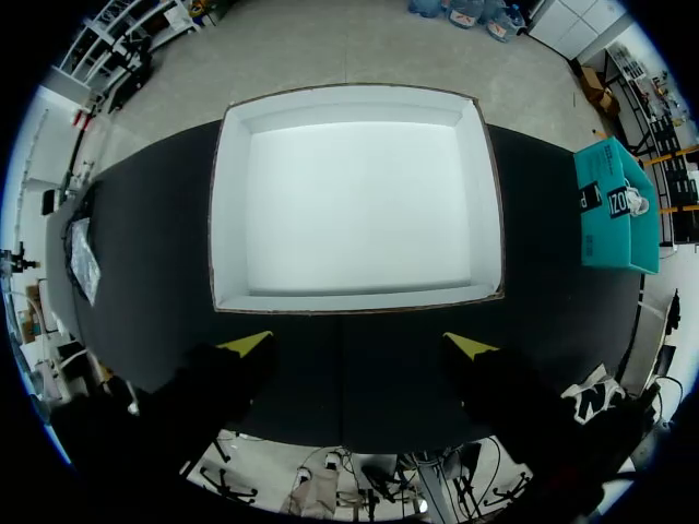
In this picture, how far from the camera is the spot at pixel (484, 286) (m)? -> 0.291
Please report the distance between the lens and the spot at pixel (255, 290). I need it in m. -> 0.350
i need the depth for the spot at pixel (172, 262)
I need it in m. -> 0.359
The spot at pixel (438, 201): less than 0.2m from camera? Answer yes or no. -> No.
